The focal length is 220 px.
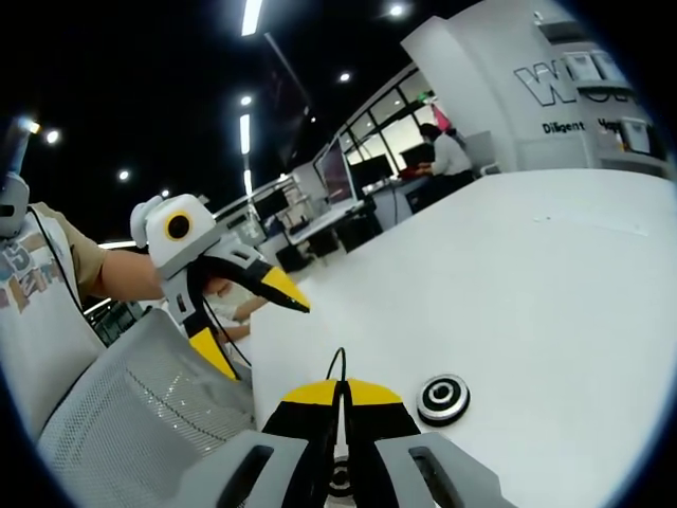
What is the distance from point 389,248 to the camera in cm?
54.8

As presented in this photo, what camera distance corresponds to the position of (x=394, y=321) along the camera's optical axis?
28.5 centimetres

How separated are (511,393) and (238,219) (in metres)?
5.049

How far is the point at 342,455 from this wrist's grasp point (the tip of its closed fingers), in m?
0.094

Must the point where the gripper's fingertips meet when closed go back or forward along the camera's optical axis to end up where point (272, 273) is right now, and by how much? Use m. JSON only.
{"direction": "forward", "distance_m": 0.056}

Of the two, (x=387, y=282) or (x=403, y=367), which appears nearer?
(x=403, y=367)

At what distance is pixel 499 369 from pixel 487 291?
12.3 centimetres

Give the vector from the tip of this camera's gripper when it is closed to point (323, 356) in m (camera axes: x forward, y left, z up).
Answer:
(0.156, 0.028, -0.053)

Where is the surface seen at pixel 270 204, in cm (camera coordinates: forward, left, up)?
(325.9, 109.9, 99.8)

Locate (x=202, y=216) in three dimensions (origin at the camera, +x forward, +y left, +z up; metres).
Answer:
(0.180, 0.131, 0.050)

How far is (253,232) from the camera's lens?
14.405 ft

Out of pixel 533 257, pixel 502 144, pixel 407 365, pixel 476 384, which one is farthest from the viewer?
pixel 502 144

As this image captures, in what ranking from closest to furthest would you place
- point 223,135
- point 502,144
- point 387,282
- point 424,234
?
point 387,282 → point 424,234 → point 502,144 → point 223,135

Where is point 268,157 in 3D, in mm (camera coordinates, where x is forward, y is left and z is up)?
(3807, 1417, 2173)

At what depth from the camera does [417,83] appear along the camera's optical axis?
2.237 meters

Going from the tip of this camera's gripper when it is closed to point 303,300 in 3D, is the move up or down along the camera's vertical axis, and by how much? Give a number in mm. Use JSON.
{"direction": "up", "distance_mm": 38}

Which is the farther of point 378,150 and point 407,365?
point 378,150

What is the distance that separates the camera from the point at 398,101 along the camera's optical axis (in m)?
2.696

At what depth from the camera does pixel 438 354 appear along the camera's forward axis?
201 mm

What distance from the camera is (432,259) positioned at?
1.282ft

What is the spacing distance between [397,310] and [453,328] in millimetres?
95

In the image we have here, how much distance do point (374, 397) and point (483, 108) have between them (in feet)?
8.231

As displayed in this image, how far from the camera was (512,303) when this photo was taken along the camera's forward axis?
200 millimetres

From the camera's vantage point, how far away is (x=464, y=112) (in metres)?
1.616

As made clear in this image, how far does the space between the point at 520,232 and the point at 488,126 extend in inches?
82.43

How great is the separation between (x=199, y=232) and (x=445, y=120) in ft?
8.468

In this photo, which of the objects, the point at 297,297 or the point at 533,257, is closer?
the point at 297,297
